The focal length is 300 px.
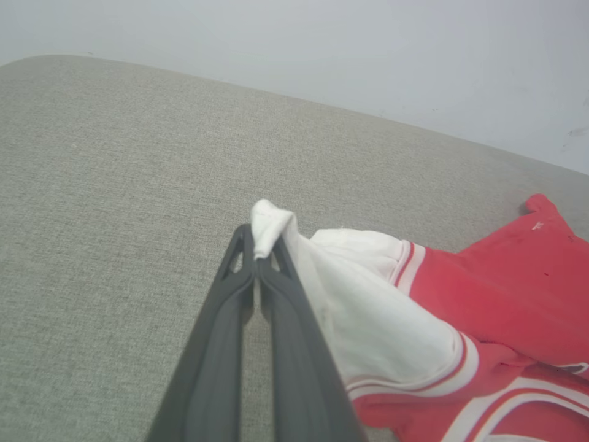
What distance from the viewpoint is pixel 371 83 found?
25.77 inches

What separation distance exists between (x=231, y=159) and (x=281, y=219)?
0.21 metres

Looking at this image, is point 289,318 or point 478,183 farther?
point 478,183

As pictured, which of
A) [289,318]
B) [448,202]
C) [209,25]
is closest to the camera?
[289,318]

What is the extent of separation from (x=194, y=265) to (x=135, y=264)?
0.04m

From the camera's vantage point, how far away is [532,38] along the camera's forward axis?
1.991 ft

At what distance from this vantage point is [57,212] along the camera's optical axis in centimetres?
19.6

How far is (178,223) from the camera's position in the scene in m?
0.22

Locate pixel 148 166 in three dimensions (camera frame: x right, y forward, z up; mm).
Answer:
(-127, 249, 48)

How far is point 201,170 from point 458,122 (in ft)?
2.26

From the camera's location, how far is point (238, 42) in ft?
1.91

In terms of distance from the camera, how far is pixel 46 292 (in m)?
0.16

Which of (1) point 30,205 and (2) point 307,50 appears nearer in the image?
(1) point 30,205

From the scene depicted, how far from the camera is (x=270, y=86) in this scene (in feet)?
2.12

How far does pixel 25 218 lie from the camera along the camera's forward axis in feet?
0.61

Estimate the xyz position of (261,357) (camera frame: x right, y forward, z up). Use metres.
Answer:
(-0.019, 0.166, -0.075)

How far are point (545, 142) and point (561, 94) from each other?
0.12 m
